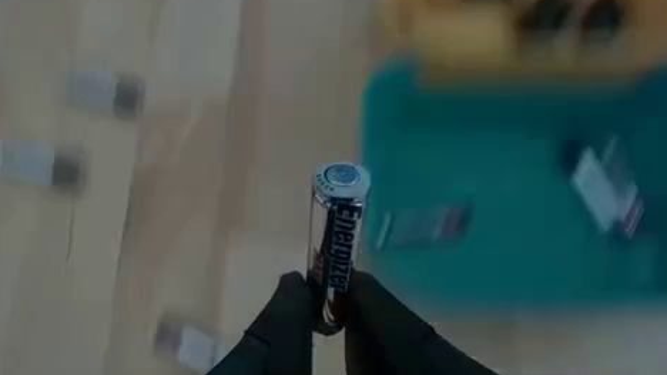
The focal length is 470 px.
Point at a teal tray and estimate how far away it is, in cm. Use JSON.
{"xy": [459, 144], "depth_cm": 23.6}
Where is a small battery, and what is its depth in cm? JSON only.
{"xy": [342, 180], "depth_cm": 8.4}
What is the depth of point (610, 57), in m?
0.189
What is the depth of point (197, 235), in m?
0.226
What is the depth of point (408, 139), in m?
0.234
